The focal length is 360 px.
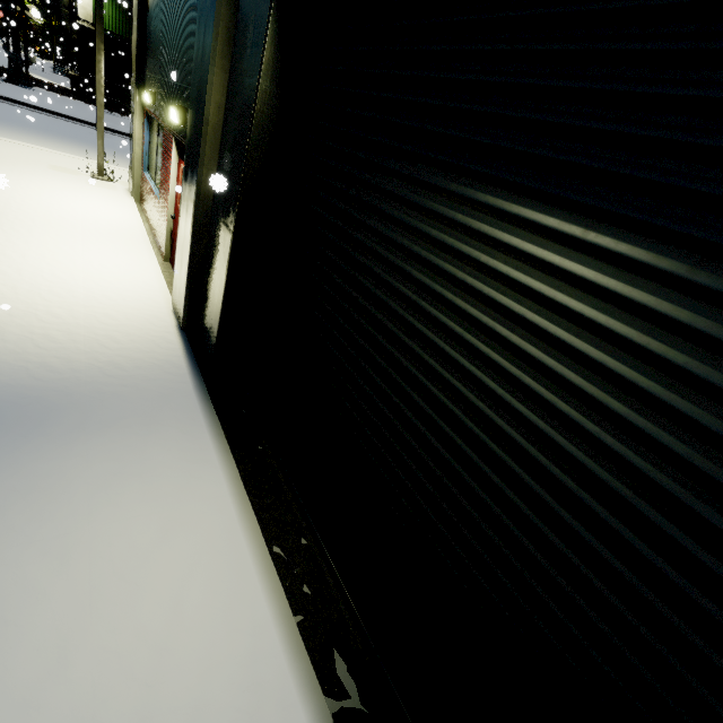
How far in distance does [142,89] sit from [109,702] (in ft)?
41.8

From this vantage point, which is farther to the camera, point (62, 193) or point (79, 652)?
point (62, 193)

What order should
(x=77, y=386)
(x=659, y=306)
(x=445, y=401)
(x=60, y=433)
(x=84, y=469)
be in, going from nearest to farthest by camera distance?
(x=659, y=306) < (x=445, y=401) < (x=84, y=469) < (x=60, y=433) < (x=77, y=386)

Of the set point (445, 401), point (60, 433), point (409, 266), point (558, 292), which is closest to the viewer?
point (558, 292)

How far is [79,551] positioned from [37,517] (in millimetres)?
462

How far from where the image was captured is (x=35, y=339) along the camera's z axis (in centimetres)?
442

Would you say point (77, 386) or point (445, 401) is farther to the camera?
point (77, 386)

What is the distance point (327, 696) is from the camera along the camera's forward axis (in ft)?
8.42

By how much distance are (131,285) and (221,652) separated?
235 inches

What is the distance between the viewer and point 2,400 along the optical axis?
3555 millimetres

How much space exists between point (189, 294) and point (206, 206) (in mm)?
1297

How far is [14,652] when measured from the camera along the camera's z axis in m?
2.15

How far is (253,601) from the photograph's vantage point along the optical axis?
2.79 metres

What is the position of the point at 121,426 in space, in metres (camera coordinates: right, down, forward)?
(-2.49, 0.67, 3.75)

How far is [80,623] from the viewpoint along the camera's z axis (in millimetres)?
2363

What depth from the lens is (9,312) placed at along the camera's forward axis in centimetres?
470

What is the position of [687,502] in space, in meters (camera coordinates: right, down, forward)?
(1.19, 0.51, 1.32)

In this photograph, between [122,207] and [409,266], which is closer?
[409,266]

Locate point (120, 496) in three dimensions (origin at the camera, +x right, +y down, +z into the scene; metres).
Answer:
(-2.09, 1.17, 3.14)

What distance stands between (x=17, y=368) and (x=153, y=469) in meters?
2.06

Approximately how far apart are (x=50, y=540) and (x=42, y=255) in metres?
5.66

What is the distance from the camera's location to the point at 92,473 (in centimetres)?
322

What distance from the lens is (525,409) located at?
5.89 ft
